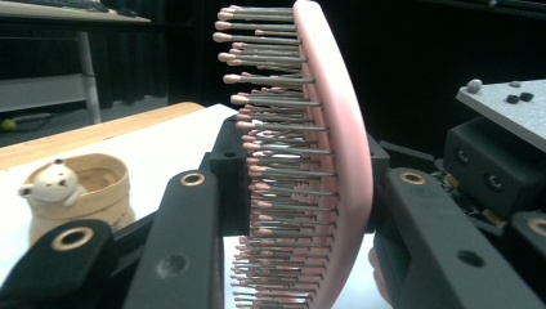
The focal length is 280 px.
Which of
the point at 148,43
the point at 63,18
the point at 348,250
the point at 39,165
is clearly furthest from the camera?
the point at 148,43

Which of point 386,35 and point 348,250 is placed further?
point 386,35

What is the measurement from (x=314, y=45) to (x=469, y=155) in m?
0.110

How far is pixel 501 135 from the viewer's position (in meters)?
0.133

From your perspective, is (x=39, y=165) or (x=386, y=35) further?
(x=386, y=35)

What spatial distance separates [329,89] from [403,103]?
1092 mm

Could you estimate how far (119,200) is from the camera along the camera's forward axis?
25.4cm

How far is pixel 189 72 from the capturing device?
1.468 metres

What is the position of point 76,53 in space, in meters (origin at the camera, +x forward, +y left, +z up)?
(1.515, 1.076, 0.556)

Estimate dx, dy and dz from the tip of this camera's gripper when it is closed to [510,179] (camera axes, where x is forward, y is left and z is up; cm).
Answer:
(1.3, -9.9, -1.5)

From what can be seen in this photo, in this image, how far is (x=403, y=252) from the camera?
75mm

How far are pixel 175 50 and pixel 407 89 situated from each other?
1.103 m

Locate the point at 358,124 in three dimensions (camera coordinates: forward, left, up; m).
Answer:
(0.074, -0.023, 0.008)

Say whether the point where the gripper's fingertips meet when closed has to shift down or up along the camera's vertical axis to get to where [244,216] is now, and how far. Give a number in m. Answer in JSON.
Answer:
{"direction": "down", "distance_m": 0.024}

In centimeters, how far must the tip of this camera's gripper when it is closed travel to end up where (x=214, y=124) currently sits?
47.9

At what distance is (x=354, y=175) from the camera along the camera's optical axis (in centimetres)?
7.4

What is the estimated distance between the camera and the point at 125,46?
1.982 meters

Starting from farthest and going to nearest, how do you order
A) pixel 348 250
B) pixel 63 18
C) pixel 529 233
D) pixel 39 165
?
pixel 63 18 → pixel 39 165 → pixel 348 250 → pixel 529 233

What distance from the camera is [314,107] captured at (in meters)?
0.084

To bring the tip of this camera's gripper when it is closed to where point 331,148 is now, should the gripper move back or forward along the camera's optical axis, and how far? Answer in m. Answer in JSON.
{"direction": "back", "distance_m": 0.031}

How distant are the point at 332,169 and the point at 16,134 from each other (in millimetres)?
2145

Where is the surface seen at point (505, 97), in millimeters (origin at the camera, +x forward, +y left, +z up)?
(131, -110, 27)

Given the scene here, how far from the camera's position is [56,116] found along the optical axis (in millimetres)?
1857

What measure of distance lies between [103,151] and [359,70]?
973mm

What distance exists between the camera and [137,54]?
2.079m

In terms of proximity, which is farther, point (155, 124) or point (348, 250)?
point (155, 124)
